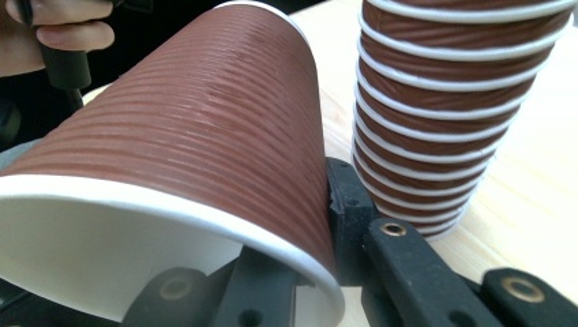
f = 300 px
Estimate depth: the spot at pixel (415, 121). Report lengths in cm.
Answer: 14.2 centimeters
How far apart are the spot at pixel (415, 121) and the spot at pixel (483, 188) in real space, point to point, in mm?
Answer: 144 millimeters
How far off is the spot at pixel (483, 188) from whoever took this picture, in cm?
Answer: 24.0 centimeters
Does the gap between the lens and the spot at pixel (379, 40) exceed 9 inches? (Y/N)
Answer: N
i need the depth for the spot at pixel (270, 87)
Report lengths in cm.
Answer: 9.3 centimeters
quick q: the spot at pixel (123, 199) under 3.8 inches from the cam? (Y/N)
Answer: Y
